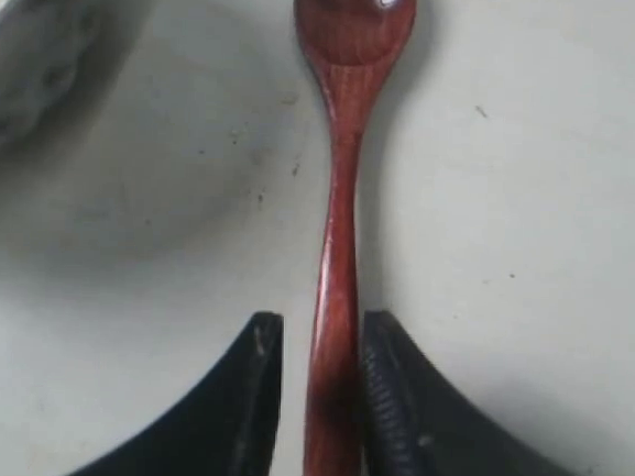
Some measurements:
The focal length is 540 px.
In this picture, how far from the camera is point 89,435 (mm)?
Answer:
152 mm
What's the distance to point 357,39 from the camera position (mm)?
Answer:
170 mm
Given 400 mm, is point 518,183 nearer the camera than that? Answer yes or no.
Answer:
yes
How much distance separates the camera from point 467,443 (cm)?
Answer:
7.2 cm
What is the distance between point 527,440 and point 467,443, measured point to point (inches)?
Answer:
3.6 in
